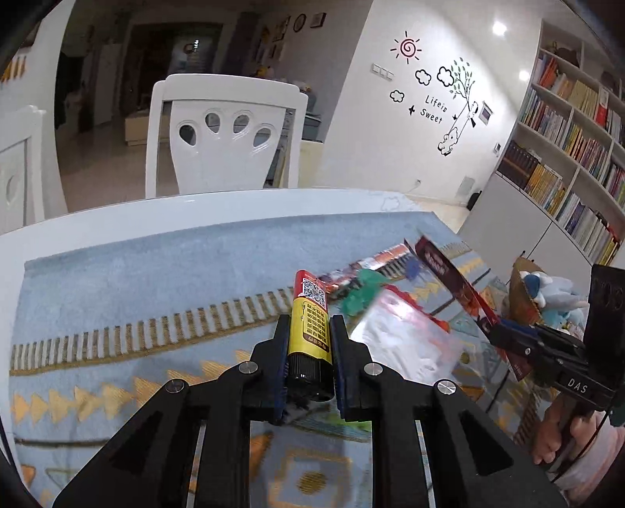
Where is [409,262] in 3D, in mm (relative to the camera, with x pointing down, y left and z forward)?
(10, -128, 301)

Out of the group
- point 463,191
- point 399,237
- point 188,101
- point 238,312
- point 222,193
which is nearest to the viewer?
point 238,312

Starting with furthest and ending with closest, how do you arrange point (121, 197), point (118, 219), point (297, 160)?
point (121, 197), point (297, 160), point (118, 219)

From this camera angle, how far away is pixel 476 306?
16.1 cm

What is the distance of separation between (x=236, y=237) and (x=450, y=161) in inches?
138.46

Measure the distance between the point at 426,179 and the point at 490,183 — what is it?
1747 mm

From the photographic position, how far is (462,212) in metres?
3.493

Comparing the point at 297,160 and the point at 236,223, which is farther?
the point at 297,160

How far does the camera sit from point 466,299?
0.167 meters

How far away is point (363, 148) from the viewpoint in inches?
82.32

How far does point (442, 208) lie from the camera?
3.175m

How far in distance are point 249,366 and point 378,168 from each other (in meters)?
2.555

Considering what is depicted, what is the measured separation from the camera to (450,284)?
0.176m

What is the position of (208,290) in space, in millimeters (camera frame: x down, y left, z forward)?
(31, 89, 192)

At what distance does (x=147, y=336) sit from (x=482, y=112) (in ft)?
13.102

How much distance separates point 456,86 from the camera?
6.329 ft

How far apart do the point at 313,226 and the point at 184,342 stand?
0.683 ft

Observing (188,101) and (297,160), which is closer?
(188,101)

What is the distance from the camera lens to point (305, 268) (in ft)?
0.811

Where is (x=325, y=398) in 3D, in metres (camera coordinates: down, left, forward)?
(0.060, -0.006, 0.087)

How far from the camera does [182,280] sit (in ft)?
0.624

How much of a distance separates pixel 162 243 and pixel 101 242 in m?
0.078

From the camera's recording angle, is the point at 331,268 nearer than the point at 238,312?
No
